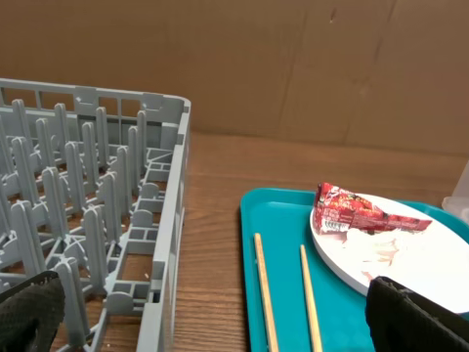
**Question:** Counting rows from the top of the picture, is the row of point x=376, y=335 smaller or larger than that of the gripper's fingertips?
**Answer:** The row number is larger for point x=376, y=335.

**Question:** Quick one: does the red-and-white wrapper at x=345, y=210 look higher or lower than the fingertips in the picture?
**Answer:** In the picture, the red-and-white wrapper at x=345, y=210 appears higher than the fingertips.

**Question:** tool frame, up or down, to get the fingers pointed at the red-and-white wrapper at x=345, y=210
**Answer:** Go down.

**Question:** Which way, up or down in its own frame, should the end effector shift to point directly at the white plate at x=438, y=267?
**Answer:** Go down.

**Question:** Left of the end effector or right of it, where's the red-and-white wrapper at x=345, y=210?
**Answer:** Right, I think.

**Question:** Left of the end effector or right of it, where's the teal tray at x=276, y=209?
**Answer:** Right, I think.

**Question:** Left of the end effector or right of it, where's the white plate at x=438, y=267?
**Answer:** Right, I think.

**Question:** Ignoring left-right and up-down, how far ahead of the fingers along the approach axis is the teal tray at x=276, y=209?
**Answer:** 28.5 cm from the fingertips.

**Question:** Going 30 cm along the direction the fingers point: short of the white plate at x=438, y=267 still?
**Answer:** No

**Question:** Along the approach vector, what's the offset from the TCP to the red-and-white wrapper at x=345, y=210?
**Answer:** 24.7 cm from the fingertips.

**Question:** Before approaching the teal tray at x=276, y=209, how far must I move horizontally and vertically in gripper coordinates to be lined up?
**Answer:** Shift 7.7 cm to the right and 14.9 cm down.

